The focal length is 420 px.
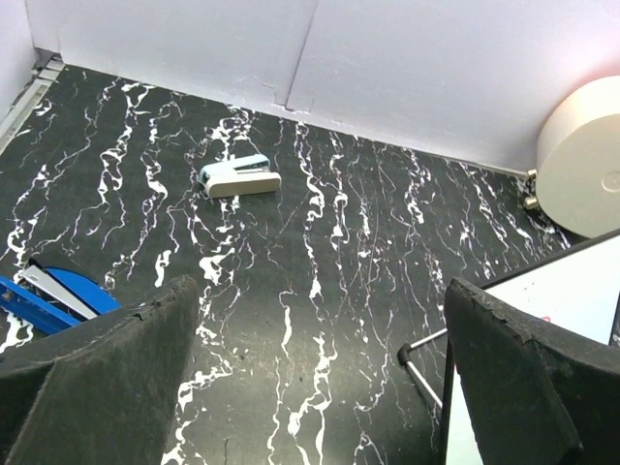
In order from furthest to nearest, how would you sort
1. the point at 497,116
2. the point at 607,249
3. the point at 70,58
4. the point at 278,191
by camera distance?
the point at 497,116 → the point at 70,58 → the point at 278,191 → the point at 607,249

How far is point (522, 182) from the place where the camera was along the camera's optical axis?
2.784 feet

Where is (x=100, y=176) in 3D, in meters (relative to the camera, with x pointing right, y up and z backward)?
(-0.257, 0.068, -0.523)

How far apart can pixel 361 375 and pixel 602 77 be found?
0.711 m

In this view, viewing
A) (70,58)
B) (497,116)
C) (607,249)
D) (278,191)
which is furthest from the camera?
(497,116)

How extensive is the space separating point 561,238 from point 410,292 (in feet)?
1.294

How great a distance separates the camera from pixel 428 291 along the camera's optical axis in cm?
56.1

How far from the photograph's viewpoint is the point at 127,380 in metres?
0.097

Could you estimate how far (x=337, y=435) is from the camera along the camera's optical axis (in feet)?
1.303

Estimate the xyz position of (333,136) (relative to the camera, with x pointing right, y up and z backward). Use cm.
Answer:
(4.3, 17.1, -74.7)

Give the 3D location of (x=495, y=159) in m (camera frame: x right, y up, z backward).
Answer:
(0.385, 0.151, -0.852)

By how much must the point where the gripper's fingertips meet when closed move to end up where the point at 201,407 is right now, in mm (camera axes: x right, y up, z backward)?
(-102, -139, -230)

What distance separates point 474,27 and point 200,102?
46.3 centimetres

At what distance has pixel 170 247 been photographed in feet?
1.589

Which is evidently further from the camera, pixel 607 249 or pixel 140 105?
pixel 140 105

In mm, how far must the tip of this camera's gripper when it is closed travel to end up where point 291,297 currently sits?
344

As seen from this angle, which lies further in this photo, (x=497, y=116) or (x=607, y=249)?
(x=497, y=116)

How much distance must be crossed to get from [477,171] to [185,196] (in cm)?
56.8

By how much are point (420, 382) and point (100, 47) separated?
2.216ft

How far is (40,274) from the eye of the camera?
394 millimetres

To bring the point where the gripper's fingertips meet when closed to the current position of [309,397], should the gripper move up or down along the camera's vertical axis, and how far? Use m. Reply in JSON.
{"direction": "down", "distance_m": 0.145}

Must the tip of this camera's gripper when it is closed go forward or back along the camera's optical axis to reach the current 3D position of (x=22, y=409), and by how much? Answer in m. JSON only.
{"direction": "back", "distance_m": 0.085}

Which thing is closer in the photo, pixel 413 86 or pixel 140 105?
pixel 140 105

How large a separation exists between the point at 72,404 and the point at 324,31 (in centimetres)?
68.8

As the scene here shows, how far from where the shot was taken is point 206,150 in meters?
0.616

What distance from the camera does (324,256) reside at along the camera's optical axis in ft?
1.798

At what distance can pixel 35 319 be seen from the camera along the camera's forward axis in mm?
375
